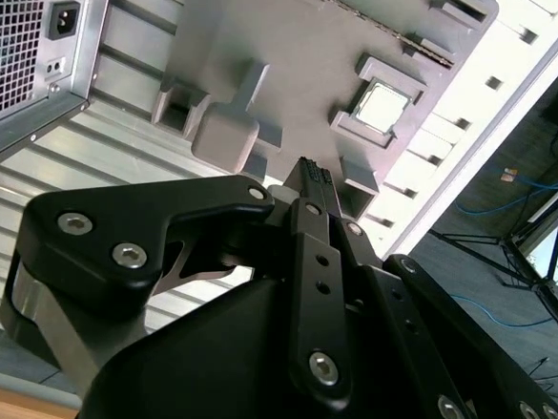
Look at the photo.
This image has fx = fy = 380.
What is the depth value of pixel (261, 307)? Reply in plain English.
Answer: 3.2 inches from the camera.
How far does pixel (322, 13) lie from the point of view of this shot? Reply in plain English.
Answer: The camera is 11.2 inches from pixel (322, 13).
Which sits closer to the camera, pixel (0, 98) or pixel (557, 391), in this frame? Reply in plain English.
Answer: Pixel (0, 98) sits closer.
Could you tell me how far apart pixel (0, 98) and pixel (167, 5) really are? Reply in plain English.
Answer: I'd say 5.4 inches.
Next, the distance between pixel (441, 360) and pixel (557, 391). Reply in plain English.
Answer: That's roughly 97.5 inches.
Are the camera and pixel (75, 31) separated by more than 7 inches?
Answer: yes
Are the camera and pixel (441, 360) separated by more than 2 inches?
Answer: yes
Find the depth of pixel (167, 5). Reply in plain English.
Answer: Roughly 11.5 inches.
